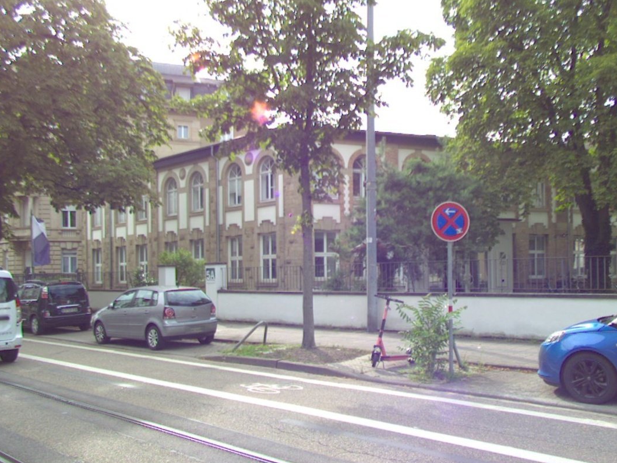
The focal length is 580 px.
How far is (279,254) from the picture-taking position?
2636 centimetres

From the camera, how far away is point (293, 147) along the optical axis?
11.3 meters

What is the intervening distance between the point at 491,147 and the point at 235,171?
12508 mm

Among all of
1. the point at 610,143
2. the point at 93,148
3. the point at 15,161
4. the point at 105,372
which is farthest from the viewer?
the point at 93,148

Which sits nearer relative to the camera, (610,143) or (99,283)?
(610,143)

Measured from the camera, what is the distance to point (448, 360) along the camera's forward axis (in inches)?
377

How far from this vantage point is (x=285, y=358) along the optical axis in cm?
1055

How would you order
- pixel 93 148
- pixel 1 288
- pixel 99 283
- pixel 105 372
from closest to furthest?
pixel 105 372
pixel 1 288
pixel 93 148
pixel 99 283

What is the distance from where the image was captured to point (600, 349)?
22.1ft

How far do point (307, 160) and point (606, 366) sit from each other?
21.1 feet

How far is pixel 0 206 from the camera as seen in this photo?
23106 mm

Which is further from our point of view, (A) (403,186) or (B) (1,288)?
(A) (403,186)

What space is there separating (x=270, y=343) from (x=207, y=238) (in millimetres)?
17330

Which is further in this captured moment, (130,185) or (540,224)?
(540,224)

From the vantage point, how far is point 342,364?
10102 mm

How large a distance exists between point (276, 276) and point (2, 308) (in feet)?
56.1

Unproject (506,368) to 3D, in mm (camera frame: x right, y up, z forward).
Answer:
(3252, -2193, 9354)

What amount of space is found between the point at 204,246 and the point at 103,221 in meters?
11.0

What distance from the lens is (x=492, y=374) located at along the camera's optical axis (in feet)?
29.2

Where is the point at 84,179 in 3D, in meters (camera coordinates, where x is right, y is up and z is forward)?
(-8.39, 1.85, 22.22)

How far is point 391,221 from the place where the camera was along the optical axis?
1937 cm

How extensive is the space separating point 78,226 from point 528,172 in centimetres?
3854

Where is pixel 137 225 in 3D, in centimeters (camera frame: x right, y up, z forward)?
(-1020, 30, 3504)
